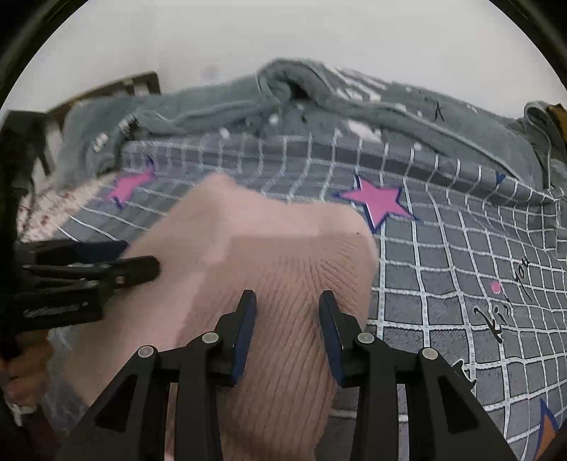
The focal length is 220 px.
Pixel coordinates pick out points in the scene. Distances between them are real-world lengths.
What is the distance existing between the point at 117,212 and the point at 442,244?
493 millimetres

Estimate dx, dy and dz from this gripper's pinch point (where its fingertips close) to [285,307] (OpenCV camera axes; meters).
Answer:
(-0.002, 0.000, -0.012)

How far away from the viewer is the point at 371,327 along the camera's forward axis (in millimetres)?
157

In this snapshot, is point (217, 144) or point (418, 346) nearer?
point (418, 346)

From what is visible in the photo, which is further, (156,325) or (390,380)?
(156,325)

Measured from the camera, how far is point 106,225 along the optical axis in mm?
265

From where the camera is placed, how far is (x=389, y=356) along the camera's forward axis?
0.207 feet

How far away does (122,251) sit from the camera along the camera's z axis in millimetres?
159

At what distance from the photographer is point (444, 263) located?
0.652 feet

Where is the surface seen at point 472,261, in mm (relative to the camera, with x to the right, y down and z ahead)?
(223, 23, 194)

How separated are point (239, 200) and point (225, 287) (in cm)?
11.8

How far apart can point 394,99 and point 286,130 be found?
24.1cm

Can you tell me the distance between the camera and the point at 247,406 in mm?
73

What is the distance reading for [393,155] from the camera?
0.30 meters

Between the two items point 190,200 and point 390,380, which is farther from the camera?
point 190,200

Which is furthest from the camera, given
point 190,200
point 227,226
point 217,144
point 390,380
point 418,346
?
point 217,144

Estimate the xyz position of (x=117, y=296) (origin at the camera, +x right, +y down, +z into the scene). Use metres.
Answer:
(-0.128, 0.041, 0.123)

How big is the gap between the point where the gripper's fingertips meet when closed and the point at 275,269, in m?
0.02

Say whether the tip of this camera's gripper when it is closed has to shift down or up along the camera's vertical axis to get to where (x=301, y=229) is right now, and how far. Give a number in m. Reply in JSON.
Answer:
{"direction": "up", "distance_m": 0.046}

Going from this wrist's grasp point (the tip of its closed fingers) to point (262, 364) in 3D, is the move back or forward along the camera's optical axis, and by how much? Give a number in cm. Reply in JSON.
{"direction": "back", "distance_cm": 3.9}

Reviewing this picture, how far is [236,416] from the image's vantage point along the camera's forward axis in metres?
0.07

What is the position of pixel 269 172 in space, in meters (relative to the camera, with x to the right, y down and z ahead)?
(-0.032, -0.120, 0.363)

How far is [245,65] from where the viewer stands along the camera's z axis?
2.087 ft

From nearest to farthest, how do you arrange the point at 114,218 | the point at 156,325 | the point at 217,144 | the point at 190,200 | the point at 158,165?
the point at 156,325, the point at 190,200, the point at 114,218, the point at 217,144, the point at 158,165

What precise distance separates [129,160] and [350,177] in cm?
51.0

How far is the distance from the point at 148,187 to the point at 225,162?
0.16 m

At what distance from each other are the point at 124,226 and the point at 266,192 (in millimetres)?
227
